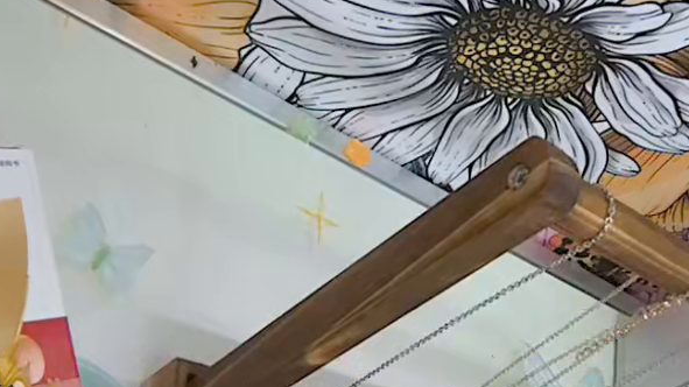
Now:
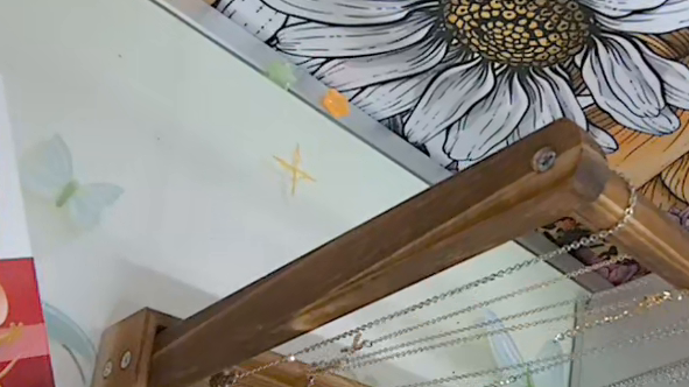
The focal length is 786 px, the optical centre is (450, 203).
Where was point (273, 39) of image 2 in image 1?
[293, 96]
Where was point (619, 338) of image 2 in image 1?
[656, 358]
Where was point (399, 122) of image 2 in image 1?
[422, 165]
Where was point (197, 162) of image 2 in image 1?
[224, 219]
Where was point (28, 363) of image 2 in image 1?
out of view
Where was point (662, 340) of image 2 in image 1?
out of view
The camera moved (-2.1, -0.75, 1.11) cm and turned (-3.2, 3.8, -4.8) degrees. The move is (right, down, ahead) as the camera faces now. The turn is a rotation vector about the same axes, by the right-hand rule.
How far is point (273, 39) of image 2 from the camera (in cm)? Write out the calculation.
Match in image 1: (293, 96)
Lens distortion: small, but non-square pixels can throw off triangulation
Depth by eye ≈ 53.3 cm
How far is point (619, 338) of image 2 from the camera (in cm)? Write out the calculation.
Match in image 1: (656, 358)
Lens distortion: small, but non-square pixels can throw off triangulation
Depth by eye ≈ 65.8 cm
